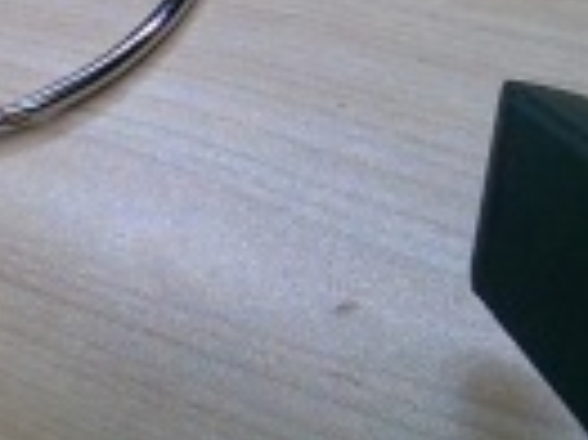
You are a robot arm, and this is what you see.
Question: Now determine: the spot at pixel [11, 415] or the spot at pixel [518, 11], which is farther from the camera? Answer in JSON.
Answer: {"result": "spot at pixel [518, 11]"}

Question: Guess how far the spot at pixel [65, 33] is from the lens. Report lengths in m. Answer in JSON.
Answer: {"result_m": 0.158}

Question: Need depth of the spot at pixel [311, 433] from the camera. Report lengths in m. Answer in JSON.
Answer: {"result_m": 0.122}

Question: Please compute the straight-line distance between the spot at pixel [518, 11] and the spot at pixel [65, 33]. Report lengths in m. Answer in JSON.
Answer: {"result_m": 0.070}

Question: What depth would a depth sensor at the camera report for the spot at pixel [424, 240]? Report lengths in m. Answer in JSON.
Answer: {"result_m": 0.133}

